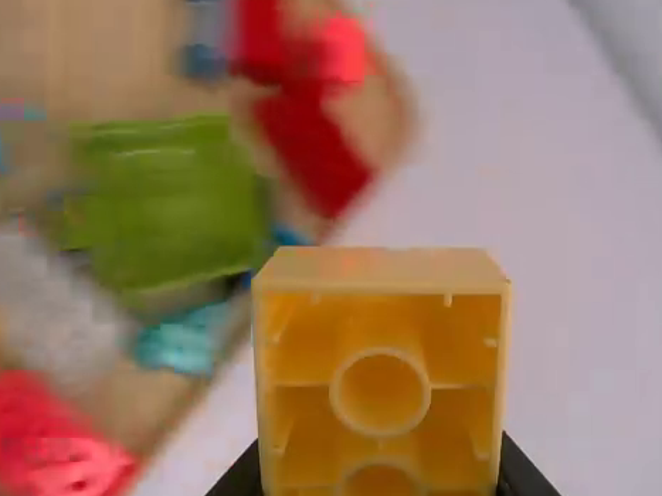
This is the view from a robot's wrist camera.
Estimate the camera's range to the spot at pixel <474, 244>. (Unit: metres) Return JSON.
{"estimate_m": 0.367}
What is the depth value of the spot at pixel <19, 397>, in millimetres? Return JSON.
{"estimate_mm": 225}
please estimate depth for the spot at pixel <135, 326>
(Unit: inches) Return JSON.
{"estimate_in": 9.8}
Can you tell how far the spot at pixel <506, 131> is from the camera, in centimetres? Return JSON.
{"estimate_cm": 39.9}
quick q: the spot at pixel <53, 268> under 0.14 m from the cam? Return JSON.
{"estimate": false}
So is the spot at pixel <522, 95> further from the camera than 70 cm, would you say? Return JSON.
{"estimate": false}
